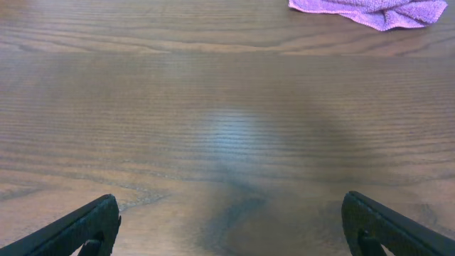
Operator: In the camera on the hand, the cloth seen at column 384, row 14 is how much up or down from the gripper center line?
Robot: Nudge it 3.2 inches up.
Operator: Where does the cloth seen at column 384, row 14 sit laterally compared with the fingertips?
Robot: My estimate is 8.5 inches to the right.
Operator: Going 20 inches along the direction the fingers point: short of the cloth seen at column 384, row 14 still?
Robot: No
